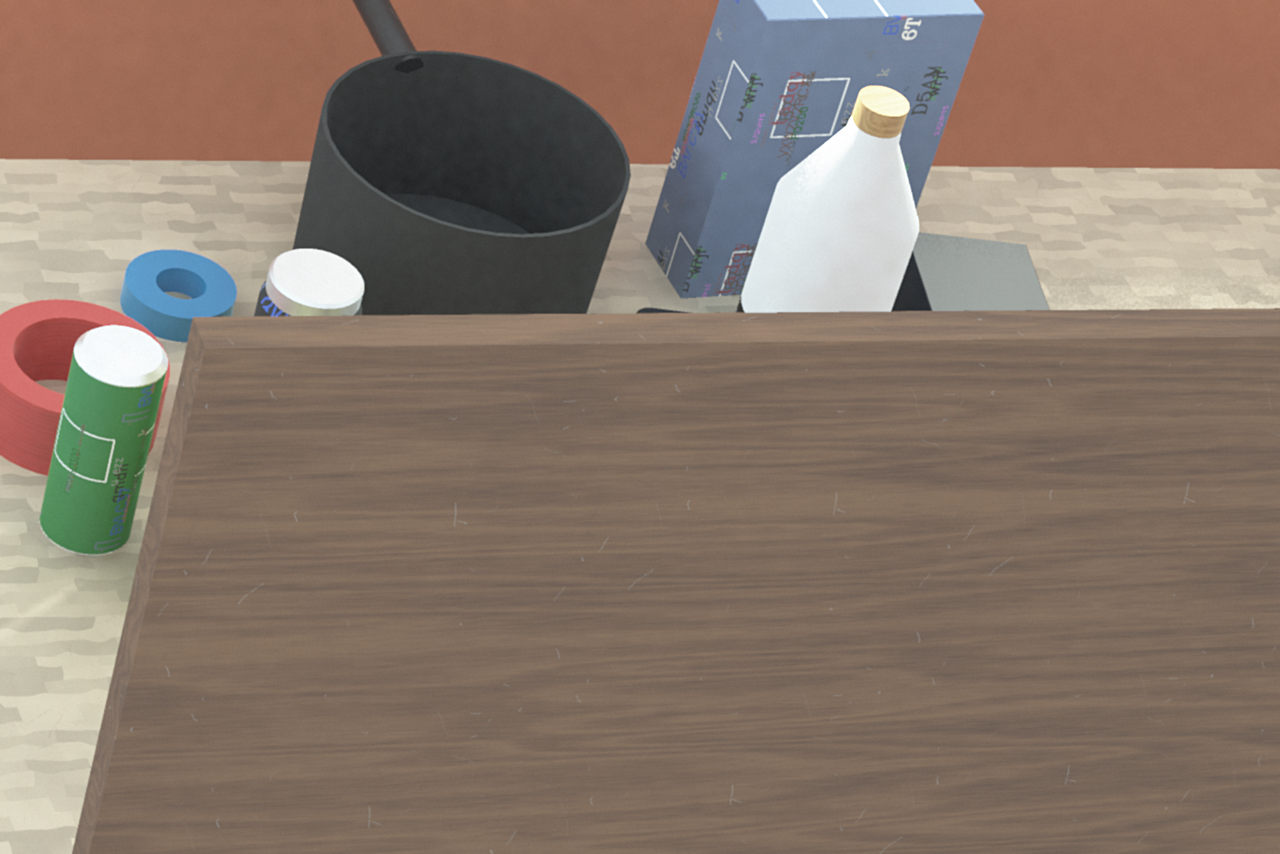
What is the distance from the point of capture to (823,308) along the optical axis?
2395mm

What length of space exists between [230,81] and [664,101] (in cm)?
33.5

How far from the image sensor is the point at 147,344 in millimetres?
2302

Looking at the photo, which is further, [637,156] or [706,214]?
[637,156]

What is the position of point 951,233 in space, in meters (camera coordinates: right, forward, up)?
(0.217, 2.846, 0.135)

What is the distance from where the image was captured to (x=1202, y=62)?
10.306 feet

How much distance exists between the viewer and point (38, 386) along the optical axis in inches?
94.00

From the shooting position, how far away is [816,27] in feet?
8.50

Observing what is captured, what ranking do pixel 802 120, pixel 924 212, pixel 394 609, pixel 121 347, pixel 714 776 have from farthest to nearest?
pixel 924 212 > pixel 802 120 > pixel 121 347 > pixel 714 776 > pixel 394 609

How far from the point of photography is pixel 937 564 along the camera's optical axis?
1833 mm

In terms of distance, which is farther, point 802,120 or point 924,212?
point 924,212

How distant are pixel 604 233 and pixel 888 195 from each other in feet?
0.84

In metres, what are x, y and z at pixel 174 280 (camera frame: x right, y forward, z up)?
(-0.292, 2.567, 0.092)

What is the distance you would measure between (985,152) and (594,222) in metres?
0.66

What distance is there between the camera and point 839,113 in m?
2.65

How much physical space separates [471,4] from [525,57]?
0.07m

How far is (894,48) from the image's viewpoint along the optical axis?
8.634 feet

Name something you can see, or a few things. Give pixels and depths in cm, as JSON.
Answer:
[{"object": "box", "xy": [789, 110], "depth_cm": 263.0}, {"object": "can", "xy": [103, 440], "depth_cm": 229.8}]
